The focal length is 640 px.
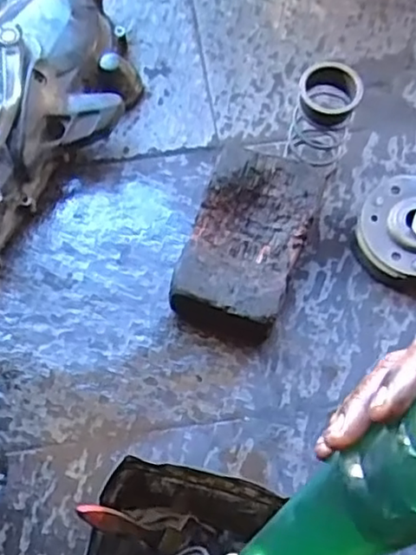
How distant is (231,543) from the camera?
534 millimetres

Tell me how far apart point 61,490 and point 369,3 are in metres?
0.643

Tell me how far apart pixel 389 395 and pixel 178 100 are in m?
0.540

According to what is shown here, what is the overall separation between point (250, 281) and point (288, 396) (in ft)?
0.379

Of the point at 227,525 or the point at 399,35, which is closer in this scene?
the point at 227,525

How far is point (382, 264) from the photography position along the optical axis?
640mm

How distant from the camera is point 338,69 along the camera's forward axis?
2.067 feet

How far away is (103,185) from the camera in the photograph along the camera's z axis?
697 millimetres

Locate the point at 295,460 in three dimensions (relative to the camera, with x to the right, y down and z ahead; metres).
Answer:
(0.081, 0.171, 0.579)

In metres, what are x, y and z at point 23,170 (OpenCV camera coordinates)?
(-0.180, -0.101, 0.642)

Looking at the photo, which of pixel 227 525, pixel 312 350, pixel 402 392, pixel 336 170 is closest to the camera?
pixel 402 392

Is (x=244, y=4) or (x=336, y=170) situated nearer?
(x=336, y=170)

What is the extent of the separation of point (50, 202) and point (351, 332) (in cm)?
33.6

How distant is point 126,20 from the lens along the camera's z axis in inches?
30.89

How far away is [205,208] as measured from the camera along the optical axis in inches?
25.14

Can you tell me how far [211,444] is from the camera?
1.918 feet

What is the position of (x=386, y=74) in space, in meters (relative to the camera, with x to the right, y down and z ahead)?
(0.198, -0.220, 0.758)

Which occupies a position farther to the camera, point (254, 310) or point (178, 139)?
point (178, 139)

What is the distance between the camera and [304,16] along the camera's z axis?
2.589ft

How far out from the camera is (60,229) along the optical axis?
26.42 inches

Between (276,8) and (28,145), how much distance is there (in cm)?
34.4

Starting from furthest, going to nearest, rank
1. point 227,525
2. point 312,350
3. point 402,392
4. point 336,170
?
point 336,170 > point 312,350 > point 227,525 > point 402,392

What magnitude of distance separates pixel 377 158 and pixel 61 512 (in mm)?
489
